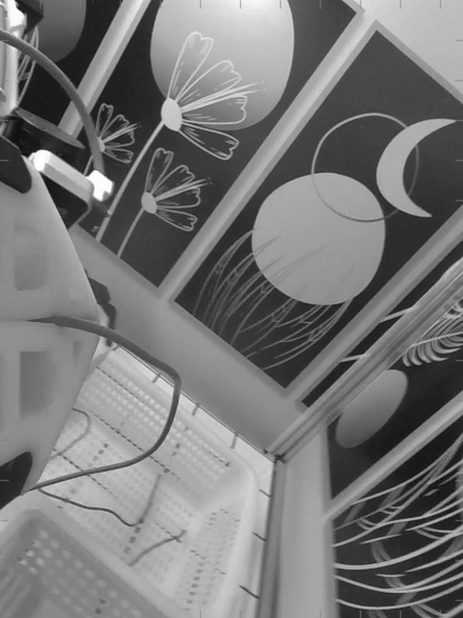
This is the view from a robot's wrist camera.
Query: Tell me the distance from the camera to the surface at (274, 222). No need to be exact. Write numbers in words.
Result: Eighty-one centimetres
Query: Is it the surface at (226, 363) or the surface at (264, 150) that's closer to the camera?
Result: The surface at (264, 150)
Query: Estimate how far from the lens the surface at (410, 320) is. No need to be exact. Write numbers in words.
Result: Eighty centimetres
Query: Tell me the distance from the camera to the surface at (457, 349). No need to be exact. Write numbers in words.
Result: Sixty-six centimetres
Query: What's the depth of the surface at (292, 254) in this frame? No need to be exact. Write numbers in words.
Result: Eighty-two centimetres
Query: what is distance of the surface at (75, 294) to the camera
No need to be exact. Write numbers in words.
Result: Eight centimetres
